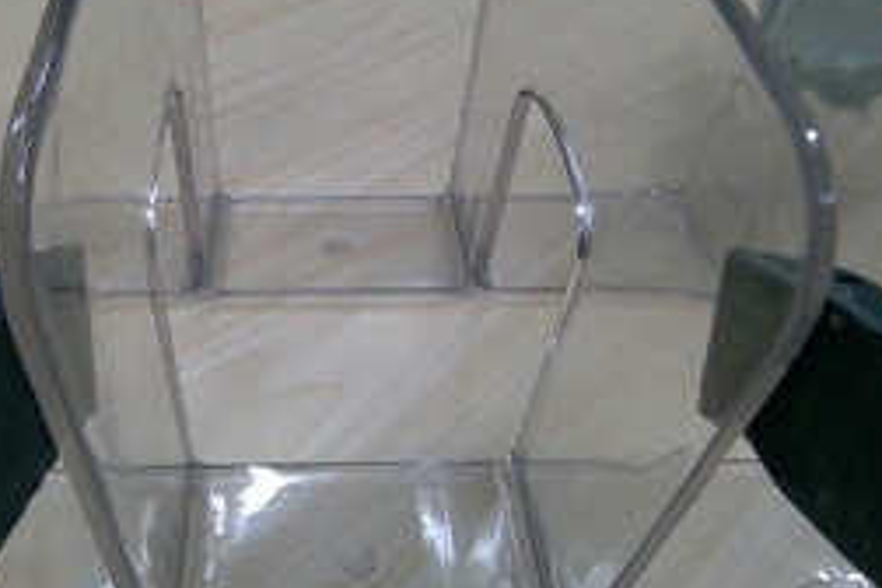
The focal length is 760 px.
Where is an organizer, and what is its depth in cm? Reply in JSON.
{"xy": [456, 397], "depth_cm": 20.1}
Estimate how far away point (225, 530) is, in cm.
17.4
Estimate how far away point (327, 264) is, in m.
0.235
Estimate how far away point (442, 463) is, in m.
0.187
